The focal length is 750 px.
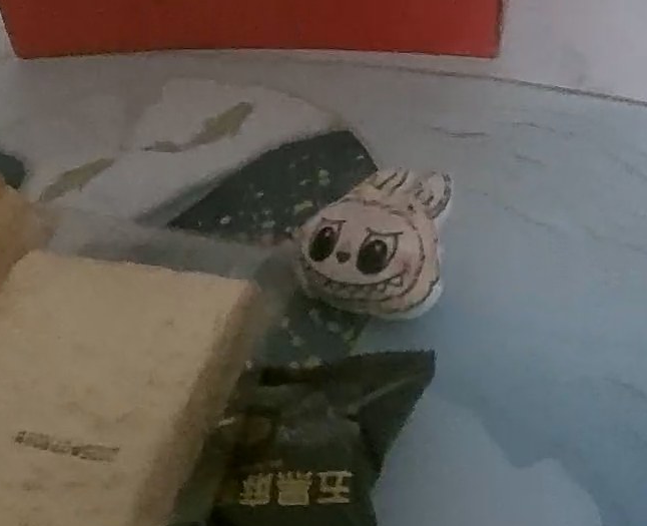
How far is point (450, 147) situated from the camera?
0.291 metres

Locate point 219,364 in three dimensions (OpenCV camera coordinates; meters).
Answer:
(-0.027, 0.025, 0.186)

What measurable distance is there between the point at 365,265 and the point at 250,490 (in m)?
0.090

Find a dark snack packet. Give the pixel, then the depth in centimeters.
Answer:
(306, 494), 13.9 centimeters

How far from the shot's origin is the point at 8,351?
19.3cm

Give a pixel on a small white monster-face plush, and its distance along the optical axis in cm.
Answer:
(372,253), 21.7 cm

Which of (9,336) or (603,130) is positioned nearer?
(9,336)

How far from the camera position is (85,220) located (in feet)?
0.948

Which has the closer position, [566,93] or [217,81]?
[566,93]

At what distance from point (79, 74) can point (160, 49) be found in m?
0.047

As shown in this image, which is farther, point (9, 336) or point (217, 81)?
point (217, 81)

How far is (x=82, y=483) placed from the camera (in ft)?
0.530

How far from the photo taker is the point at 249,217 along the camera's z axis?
0.904 feet

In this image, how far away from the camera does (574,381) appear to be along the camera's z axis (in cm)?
20.6

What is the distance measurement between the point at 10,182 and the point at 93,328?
0.161m

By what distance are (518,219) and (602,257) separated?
0.034 metres

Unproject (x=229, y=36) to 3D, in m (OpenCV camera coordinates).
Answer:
(-0.049, -0.114, 0.361)

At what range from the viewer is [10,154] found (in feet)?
1.108

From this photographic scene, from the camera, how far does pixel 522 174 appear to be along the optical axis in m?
0.274
